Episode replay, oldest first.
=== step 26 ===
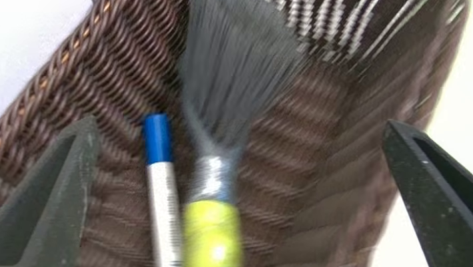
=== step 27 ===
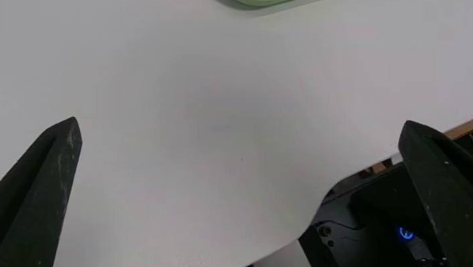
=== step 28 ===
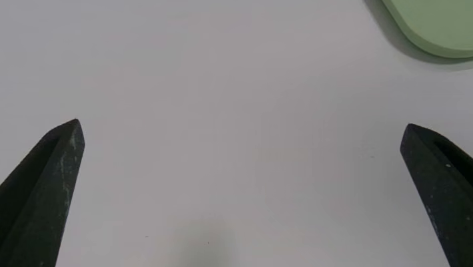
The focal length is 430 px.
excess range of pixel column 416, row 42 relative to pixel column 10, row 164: 5 centimeters
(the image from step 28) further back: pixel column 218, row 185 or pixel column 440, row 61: Pixel column 440, row 61
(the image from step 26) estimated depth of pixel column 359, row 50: 32 centimeters
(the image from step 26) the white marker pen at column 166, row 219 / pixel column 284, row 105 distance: 12 centimeters
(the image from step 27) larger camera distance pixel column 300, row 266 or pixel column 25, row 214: Pixel column 300, row 266
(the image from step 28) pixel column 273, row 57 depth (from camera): 30 centimeters
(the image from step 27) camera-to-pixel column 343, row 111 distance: 33 centimeters
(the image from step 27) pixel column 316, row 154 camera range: 31 centimeters
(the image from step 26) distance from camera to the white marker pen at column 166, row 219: 28 centimeters
